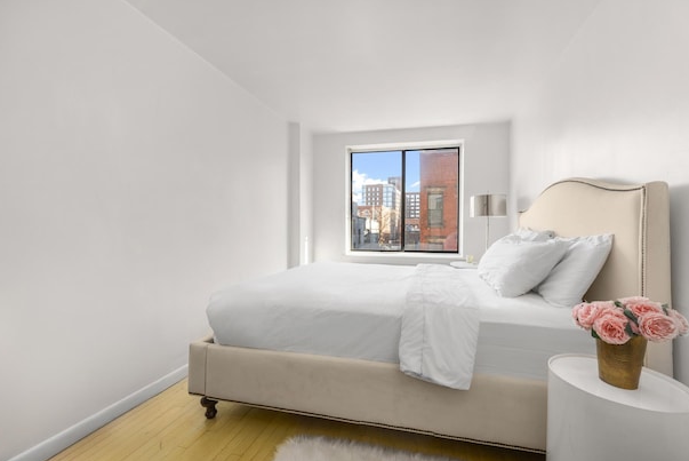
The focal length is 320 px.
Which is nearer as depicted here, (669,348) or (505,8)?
(669,348)

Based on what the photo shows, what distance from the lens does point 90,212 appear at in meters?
1.84

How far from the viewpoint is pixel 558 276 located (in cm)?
171

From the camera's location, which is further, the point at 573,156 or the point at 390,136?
the point at 390,136

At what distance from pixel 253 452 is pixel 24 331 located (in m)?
1.23

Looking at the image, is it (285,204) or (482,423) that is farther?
(285,204)

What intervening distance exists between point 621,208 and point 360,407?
165cm

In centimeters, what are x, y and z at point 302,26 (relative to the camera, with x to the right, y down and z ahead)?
(-29, -141, 224)

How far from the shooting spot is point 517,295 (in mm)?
1779

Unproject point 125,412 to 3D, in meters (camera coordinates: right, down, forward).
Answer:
(-1.34, 1.11, 1.98)

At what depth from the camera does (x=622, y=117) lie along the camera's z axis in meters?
1.75

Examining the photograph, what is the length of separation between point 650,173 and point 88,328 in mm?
3051

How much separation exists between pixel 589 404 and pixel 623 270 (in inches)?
32.9

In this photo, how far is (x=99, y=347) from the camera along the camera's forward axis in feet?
6.15

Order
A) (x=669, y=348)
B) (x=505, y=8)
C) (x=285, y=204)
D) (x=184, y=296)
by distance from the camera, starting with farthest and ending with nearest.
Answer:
(x=285, y=204) > (x=184, y=296) > (x=505, y=8) > (x=669, y=348)

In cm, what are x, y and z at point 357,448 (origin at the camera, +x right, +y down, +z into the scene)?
(6, 110, 160)

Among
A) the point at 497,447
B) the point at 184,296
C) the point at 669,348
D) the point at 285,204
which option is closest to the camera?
the point at 669,348

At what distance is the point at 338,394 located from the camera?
1.65 m

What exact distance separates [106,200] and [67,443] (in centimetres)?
130

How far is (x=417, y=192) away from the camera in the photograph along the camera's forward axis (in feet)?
16.3

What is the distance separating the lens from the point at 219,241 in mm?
2962

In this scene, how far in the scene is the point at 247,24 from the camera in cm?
223

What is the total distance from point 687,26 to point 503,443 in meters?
1.94
